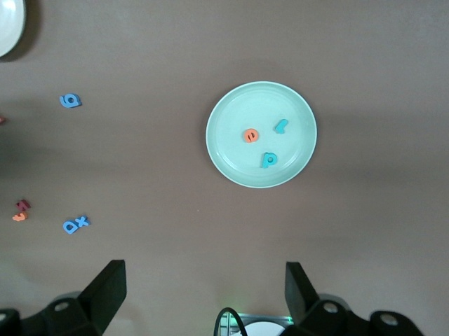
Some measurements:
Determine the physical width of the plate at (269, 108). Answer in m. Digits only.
0.196
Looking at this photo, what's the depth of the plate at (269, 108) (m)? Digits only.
0.489
